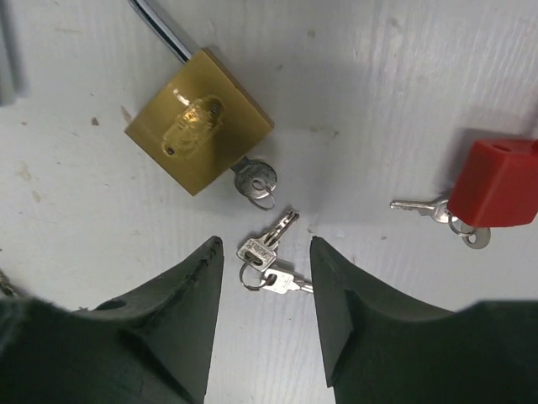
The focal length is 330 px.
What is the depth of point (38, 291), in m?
0.21
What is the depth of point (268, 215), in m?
0.16
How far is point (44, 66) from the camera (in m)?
0.14
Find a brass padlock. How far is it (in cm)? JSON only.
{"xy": [199, 119], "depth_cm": 12.4}
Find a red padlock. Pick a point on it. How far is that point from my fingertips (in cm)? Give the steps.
Where the fingertips would meet: at (267, 243), depth ≈ 14.9 cm
Red padlock: at (496, 183), depth ≈ 12.0 cm
Forward = object depth − fingertip depth = 12.0 − 14.9 = -2.9 cm
Right of the fingertips ≈ 8.5 cm
Down from the fingertips ≈ -2.5 cm
Total distance = √(forward² + right² + down²) = √((-2.9)² + 8.5² + (-2.5)²) = 9.3 cm
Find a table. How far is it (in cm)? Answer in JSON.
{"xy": [378, 84], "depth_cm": 12.7}
